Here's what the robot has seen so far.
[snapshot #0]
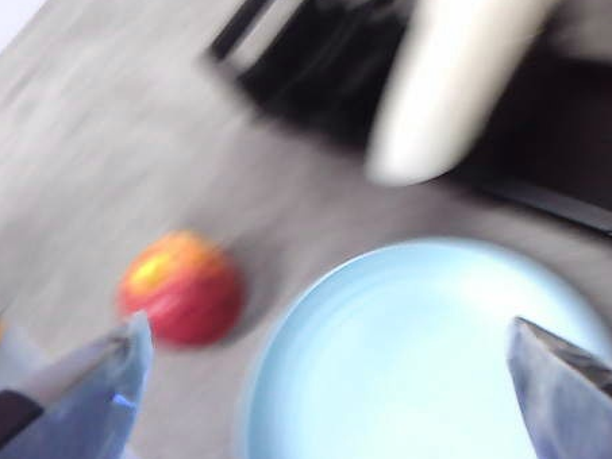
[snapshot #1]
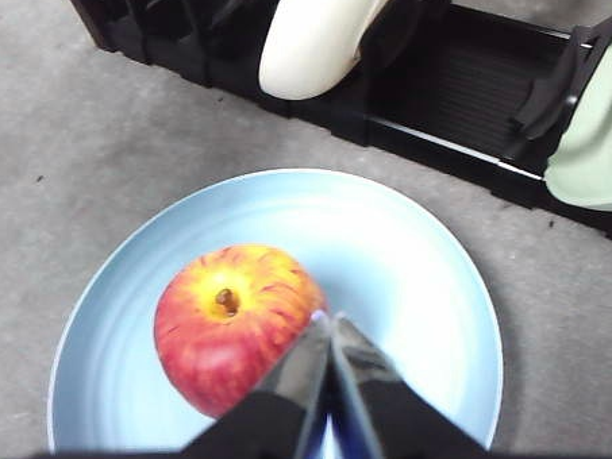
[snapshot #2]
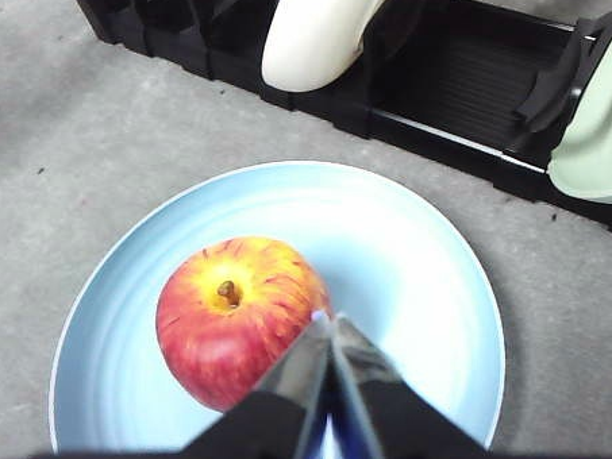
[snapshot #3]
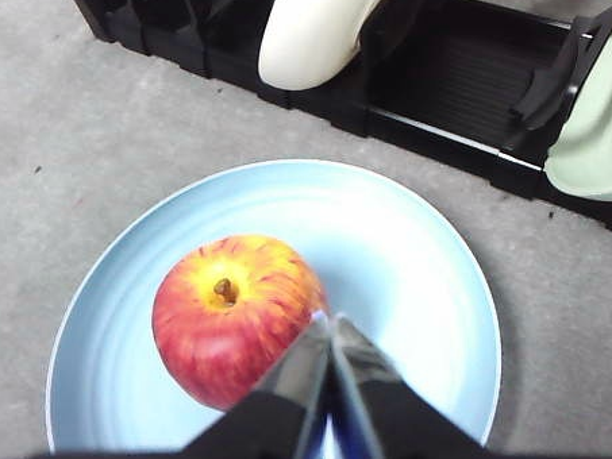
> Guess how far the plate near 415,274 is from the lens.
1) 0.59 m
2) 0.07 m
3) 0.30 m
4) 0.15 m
3)
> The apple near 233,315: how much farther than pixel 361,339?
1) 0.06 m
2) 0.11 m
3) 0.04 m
2)
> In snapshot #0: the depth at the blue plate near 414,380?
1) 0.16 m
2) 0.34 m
2)
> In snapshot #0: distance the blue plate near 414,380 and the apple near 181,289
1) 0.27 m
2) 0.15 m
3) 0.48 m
2)
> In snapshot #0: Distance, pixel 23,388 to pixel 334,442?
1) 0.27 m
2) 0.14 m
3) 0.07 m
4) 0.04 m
1)
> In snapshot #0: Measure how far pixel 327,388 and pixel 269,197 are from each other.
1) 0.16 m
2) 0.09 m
1)
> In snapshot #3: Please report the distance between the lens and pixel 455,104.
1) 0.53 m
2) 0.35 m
2)
